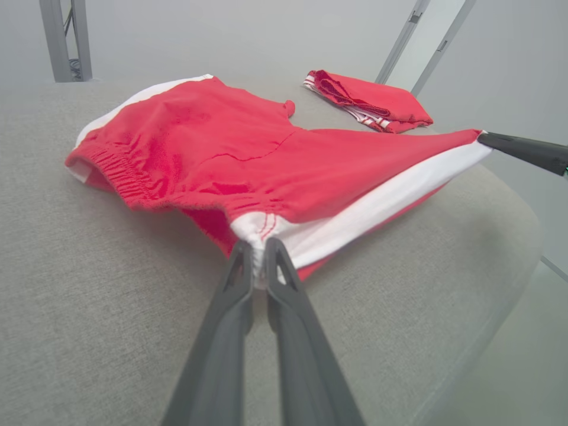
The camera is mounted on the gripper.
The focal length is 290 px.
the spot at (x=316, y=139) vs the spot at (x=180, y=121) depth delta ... 5.2 centimeters.
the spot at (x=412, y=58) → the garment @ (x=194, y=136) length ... 112.0 centimeters.
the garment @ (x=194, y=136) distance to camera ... 23.8 centimeters.
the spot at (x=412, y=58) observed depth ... 107.8 centimeters.
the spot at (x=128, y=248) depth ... 19.2 centimeters.
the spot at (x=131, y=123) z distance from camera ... 22.1 centimeters.
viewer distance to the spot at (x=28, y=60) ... 47.8 centimeters.
